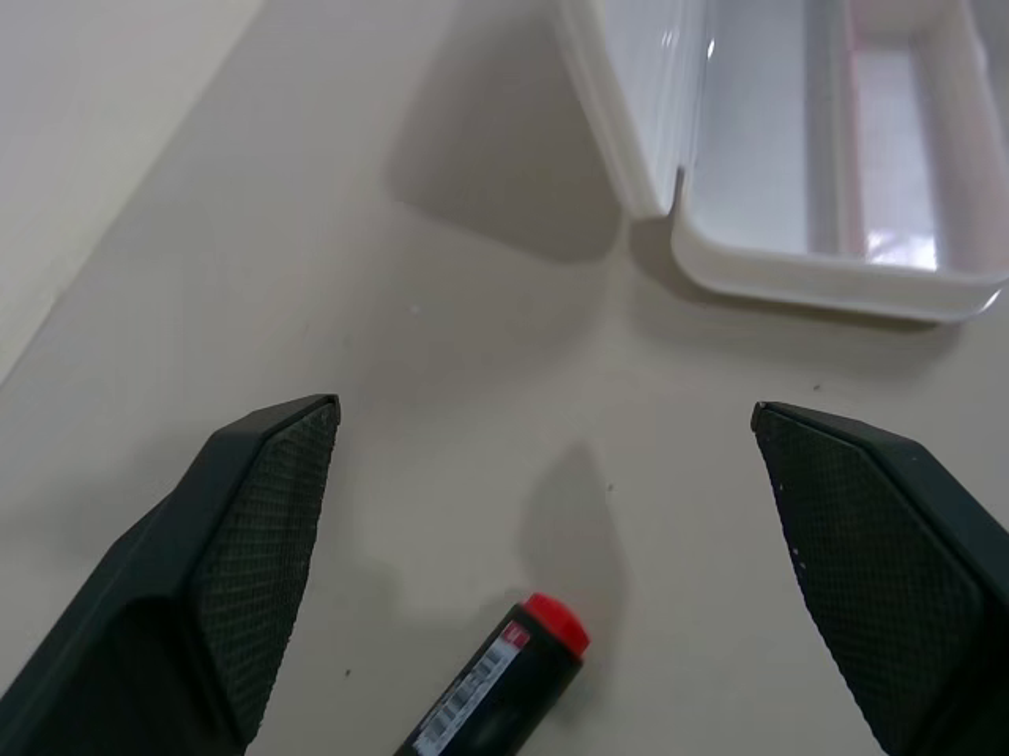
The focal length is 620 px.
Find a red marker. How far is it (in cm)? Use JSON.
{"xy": [502, 695], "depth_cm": 12.7}
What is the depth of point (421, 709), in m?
0.139
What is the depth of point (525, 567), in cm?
15.2
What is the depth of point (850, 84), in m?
0.210
